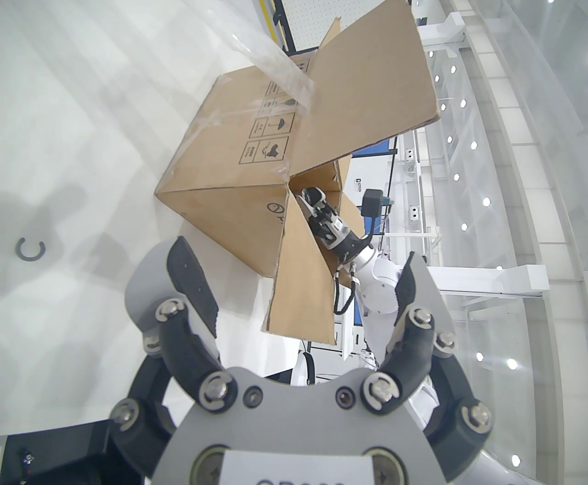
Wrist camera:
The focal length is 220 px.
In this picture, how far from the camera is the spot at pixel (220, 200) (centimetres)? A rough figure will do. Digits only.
23
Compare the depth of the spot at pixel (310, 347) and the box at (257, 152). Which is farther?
spot at pixel (310, 347)
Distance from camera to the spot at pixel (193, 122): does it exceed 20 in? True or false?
False
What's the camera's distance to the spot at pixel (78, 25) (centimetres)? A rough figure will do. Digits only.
16
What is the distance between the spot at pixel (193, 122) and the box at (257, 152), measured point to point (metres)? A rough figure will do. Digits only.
0.14
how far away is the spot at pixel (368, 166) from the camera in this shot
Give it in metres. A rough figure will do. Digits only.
3.34
